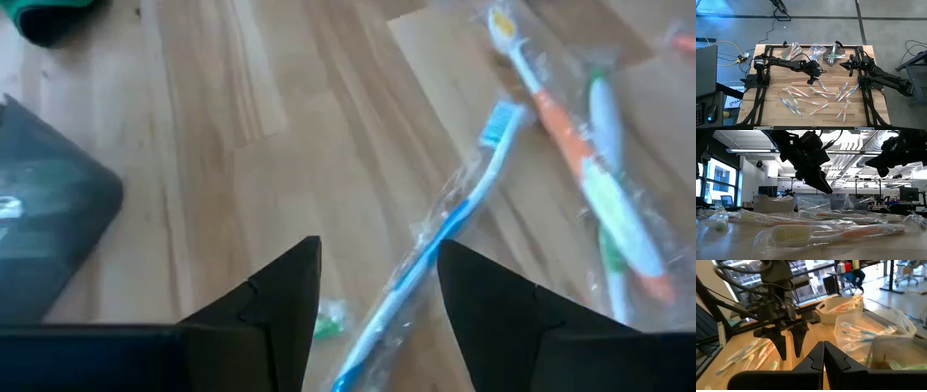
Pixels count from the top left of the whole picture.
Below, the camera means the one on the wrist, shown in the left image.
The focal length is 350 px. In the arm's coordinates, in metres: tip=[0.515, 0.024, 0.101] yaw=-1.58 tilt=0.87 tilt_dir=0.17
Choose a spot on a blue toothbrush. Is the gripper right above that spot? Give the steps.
Blue toothbrush: at (460, 209)
Going straight down, the gripper lands at: (401, 307)
Offset right in the picture ≈ 0.034 m
Offset up in the picture ≈ 0.046 m
Picture right, in the arm's axes = (cos(yaw), sin(yaw)) = (cos(-1.58), sin(-1.58)) = (-0.009, -1.000)
Picture up, in the arm's axes = (-sin(yaw), cos(yaw)) = (1.000, -0.009)
Move = offset right * picture right + offset up * picture up = 0.034 * (-0.009, -1.000) + 0.046 * (1.000, -0.009) = (0.046, -0.034) m
Goal = tip + move = (0.515, 0.024) + (0.046, -0.034) = (0.561, -0.010) m
Length of the move = sqrt(0.046^2 + (-0.034)^2) = 0.057 m
Lined up (within 0.02 m)? 0.057 >= 0.02, so no
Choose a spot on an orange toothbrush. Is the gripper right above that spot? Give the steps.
Orange toothbrush: at (575, 152)
Going straight down, the gripper lands at: (401, 307)
Offset right in the picture ≈ 0.095 m
Offset up in the picture ≈ 0.071 m
Picture right, in the arm's axes = (cos(yaw), sin(yaw)) = (cos(-1.58), sin(-1.58)) = (-0.009, -1.000)
Picture up, in the arm's axes = (-sin(yaw), cos(yaw)) = (1.000, -0.009)
Move = offset right * picture right + offset up * picture up = 0.095 * (-0.009, -1.000) + 0.071 * (1.000, -0.009) = (0.070, -0.096) m
Goal = tip + move = (0.515, 0.024) + (0.070, -0.096) = (0.585, -0.072) m
Length of the move = sqrt(0.070^2 + (-0.096)^2) = 0.119 m
Lined up (within 0.02 m)? 0.119 >= 0.02, so no
